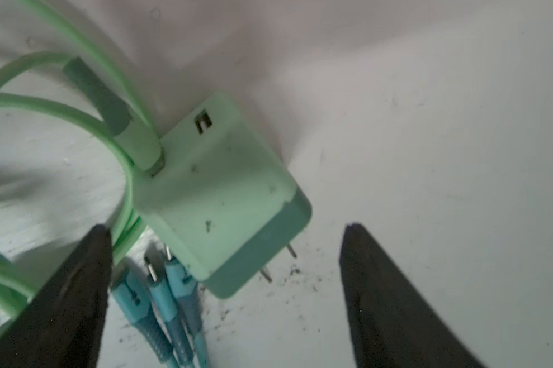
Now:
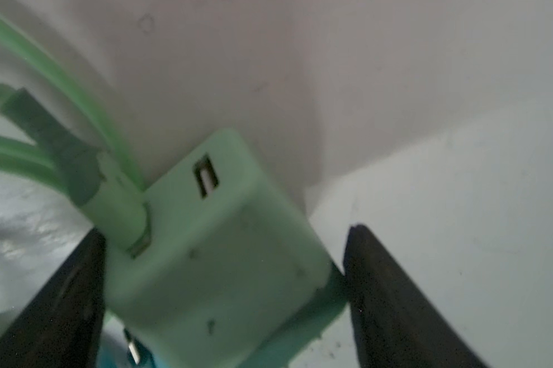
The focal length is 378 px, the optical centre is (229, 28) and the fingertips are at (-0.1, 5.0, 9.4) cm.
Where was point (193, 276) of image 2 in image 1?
[194, 186]
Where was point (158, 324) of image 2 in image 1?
[171, 221]
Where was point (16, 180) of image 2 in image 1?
[68, 129]
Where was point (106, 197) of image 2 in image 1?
[133, 131]
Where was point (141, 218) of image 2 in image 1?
[157, 151]
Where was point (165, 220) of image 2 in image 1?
[174, 153]
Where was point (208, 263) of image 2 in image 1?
[205, 176]
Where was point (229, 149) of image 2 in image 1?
[218, 102]
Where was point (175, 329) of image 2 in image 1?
[183, 226]
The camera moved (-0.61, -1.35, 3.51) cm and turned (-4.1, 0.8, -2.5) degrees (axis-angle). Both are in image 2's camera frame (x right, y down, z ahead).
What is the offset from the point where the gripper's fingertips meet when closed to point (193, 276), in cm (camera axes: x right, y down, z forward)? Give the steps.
Same point in image 1: (194, 186)
Lens distortion: small
Corrected for the turn = (194, 186) rotated by (4.1, -0.8, 2.5) degrees = (184, 154)
Parallax in y = 154 - 276 = -122 px
Pixels from centre = 154 - 28 = 126 px
Depth = (focal length · move down - pixels from centre · move ahead) / parallax = (378 · (-1.35) - 126 · 3.51) / (-122) = (-510.3 - 442.26) / (-122) = -952.56 / (-122) = 7.8 cm
Right of the camera ≈ -0.8 cm
Down from the camera ≈ 4.8 cm
Offset = (right, down, depth) - fingertips = (-0.8, 4.8, 7.8) - (-0.1, 5.0, 9.4) = (-0.7, -0.2, -1.6) cm
Would closing now pinch that exact spot? yes
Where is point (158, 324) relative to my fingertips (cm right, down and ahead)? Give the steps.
Same point in image 1: (171, 221)
Lens distortion: small
Corrected for the turn = (171, 221) rotated by (4.1, -0.8, 2.5) degrees = (160, 186)
Parallax in y = 186 - 324 = -138 px
Pixels from centre = 186 - 28 = 158 px
Depth = (focal length · move down - pixels from centre · move ahead) / parallax = (378 · (-1.35) - 158 · 3.51) / (-138) = (-510.3 - 554.58) / (-138) = -1064.88 / (-138) = 7.7 cm
Right of the camera ≈ -1.5 cm
Down from the camera ≈ 5.7 cm
Offset = (right, down, depth) - fingertips = (-1.5, 5.7, 7.7) - (-0.1, 5.0, 9.4) = (-1.4, 0.7, -1.7) cm
Would closing now pinch that exact spot? yes
